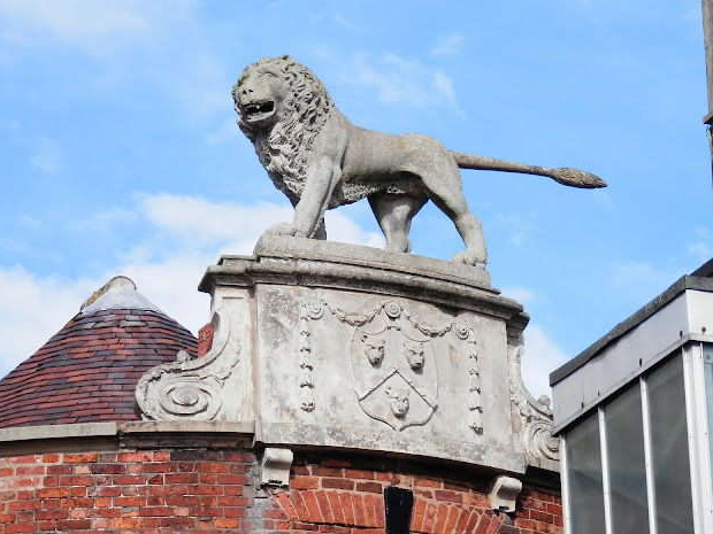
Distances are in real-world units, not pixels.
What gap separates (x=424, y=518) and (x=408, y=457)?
0.46 meters

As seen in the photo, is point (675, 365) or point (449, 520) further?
point (449, 520)

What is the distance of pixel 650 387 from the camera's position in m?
14.0

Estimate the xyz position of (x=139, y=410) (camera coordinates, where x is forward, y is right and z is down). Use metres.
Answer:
(15.90, -1.57, 1.04)

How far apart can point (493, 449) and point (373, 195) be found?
2.42m

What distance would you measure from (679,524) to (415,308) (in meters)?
3.96

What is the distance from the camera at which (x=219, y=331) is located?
53.8ft

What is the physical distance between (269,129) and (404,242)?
57.7 inches

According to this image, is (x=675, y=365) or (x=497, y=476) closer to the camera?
(x=675, y=365)

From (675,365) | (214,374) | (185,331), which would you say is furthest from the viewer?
(185,331)

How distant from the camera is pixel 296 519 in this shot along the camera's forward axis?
15.7m

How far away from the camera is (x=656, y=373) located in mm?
13940

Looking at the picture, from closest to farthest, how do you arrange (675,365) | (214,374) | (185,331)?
(675,365) → (214,374) → (185,331)

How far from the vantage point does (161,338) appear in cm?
1961

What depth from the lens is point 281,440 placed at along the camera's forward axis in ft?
51.7

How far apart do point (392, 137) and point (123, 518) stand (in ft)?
12.9

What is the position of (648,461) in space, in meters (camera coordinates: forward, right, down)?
(13.81, 1.83, 1.22)

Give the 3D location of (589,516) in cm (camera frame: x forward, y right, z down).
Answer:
(1471, 156, 167)

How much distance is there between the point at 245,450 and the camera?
15.9 m

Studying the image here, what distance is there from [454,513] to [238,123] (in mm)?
3460

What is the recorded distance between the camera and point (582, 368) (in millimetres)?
14994

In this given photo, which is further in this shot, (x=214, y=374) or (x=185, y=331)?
(x=185, y=331)

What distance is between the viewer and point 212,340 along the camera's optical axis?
16.7 m
